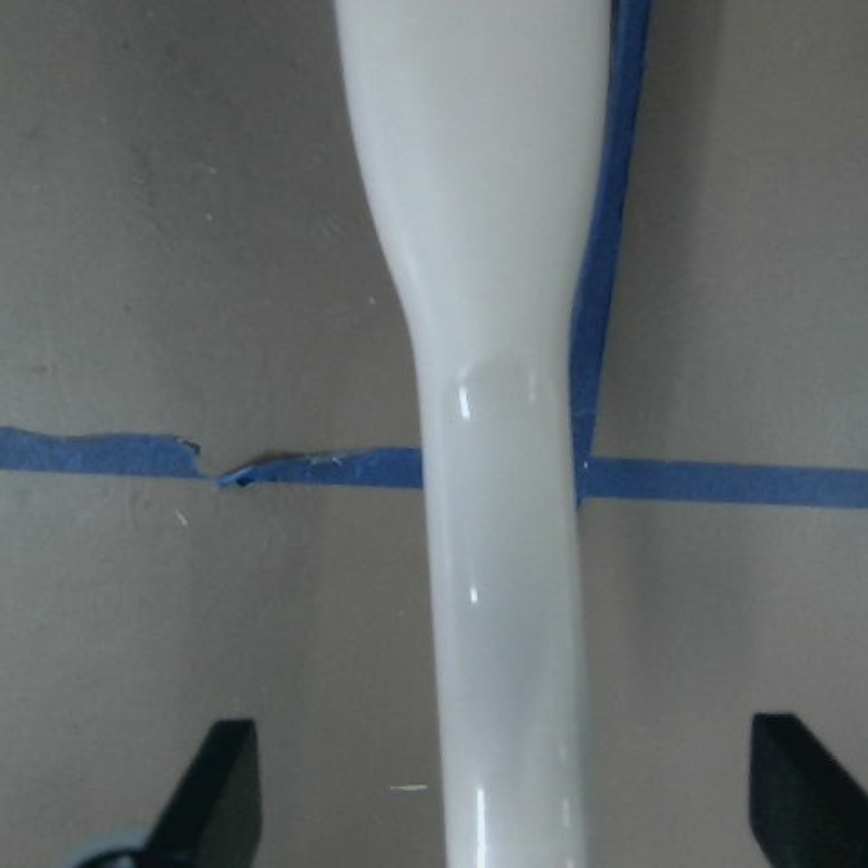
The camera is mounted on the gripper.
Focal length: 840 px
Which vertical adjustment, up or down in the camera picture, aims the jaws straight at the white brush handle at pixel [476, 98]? up
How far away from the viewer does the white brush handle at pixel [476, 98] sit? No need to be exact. about 0.11 m
